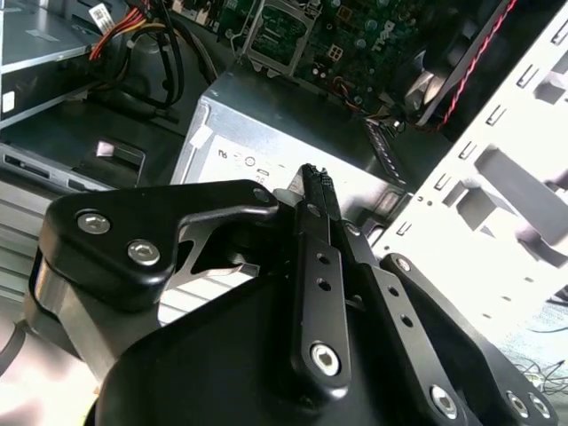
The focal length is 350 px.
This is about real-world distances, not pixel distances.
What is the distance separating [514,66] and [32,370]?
1.734 feet

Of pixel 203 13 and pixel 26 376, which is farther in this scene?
pixel 26 376

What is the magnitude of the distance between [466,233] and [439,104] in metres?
0.289

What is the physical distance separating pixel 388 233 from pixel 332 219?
110mm

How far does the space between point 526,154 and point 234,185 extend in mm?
378

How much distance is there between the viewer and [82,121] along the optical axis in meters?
0.308

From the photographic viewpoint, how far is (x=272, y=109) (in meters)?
0.236

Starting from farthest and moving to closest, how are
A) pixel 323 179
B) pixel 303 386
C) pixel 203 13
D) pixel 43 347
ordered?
pixel 43 347
pixel 203 13
pixel 323 179
pixel 303 386

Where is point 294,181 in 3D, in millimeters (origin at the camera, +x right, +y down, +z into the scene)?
(5, -14, 163)

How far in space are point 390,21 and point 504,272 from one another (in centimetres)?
35.7

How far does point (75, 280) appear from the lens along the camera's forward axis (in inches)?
2.87

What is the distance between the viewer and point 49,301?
80 mm

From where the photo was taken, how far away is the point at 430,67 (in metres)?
0.222

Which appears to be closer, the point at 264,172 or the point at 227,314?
the point at 227,314

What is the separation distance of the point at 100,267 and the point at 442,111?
0.626ft

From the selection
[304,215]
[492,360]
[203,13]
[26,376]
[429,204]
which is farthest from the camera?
[26,376]

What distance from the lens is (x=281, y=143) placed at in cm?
21.3

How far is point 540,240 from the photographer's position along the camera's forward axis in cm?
42.5

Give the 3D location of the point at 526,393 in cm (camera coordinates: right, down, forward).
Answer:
(5.7, 4.3, 8.1)

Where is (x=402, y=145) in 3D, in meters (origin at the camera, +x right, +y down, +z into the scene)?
(0.098, -0.054, 0.289)

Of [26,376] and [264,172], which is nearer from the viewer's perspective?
[264,172]

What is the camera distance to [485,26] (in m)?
0.175

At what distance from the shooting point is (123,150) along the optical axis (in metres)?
0.222
